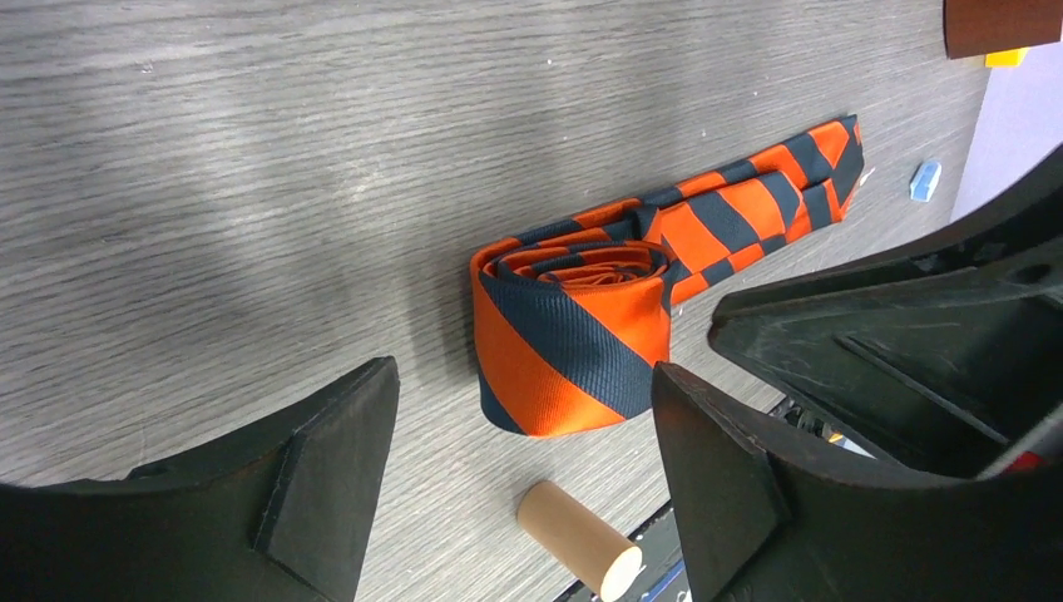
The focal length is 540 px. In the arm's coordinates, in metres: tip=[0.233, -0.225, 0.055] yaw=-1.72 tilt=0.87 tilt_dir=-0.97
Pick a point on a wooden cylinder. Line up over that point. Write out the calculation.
Wooden cylinder: pixel (592, 548)
Going straight down, the gripper lands at: (479, 348)
Gap right in the image ≈ 0.041 m
Gap up in the image ≈ -0.091 m
Image right, in the arm's axes = (cos(yaw), sin(yaw)) = (cos(-1.72), sin(-1.72)) = (-0.149, -0.989)
Image up, in the arm's axes = (-sin(yaw), cos(yaw)) = (0.989, -0.149)
Move = gap right × image right + gap up × image up = 0.041 × (-0.149, -0.989) + (-0.091) × (0.989, -0.149) = (-0.096, -0.027) m
Target = tip + move = (0.233, -0.225) + (-0.096, -0.027) = (0.137, -0.252) m
Distance to move = √((-0.096)² + (-0.027)²) = 0.100 m
Already lined up (within 0.02 m)? 0.100 ≥ 0.02, so no
